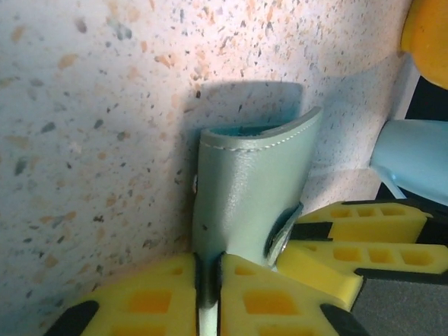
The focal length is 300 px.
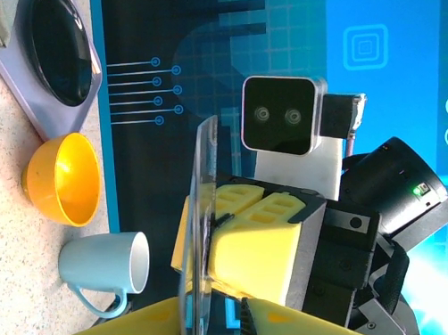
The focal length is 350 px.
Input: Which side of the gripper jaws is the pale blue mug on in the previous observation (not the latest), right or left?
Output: right
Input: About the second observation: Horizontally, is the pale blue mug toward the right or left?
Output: left
